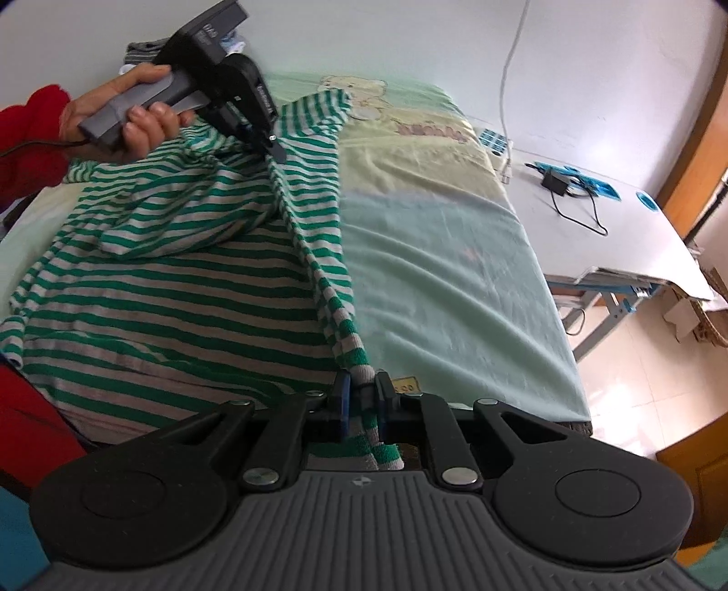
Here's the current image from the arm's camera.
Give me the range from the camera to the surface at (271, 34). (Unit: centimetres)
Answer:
57 cm.
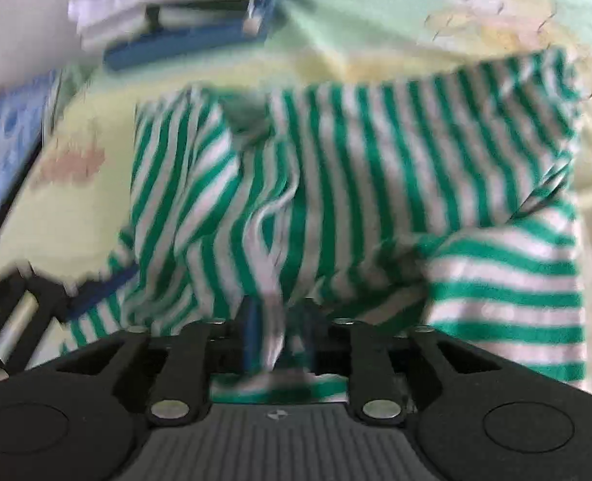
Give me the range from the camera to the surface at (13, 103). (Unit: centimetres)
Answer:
53 cm.
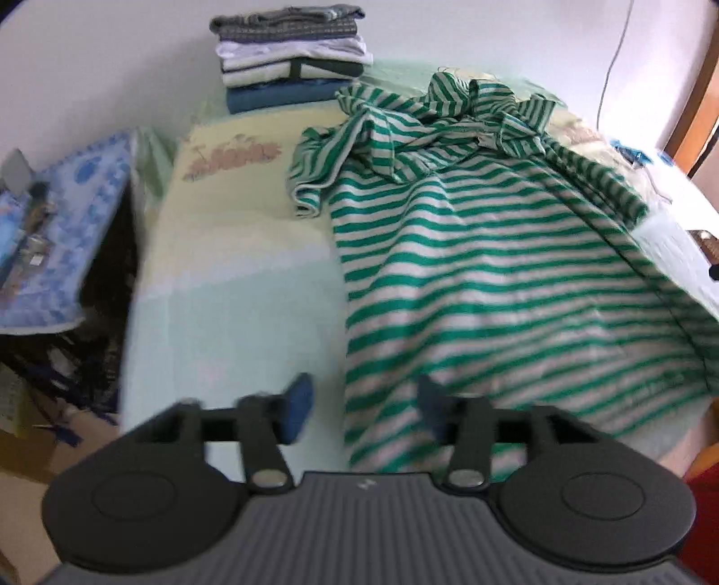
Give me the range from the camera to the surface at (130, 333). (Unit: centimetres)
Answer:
24 cm.
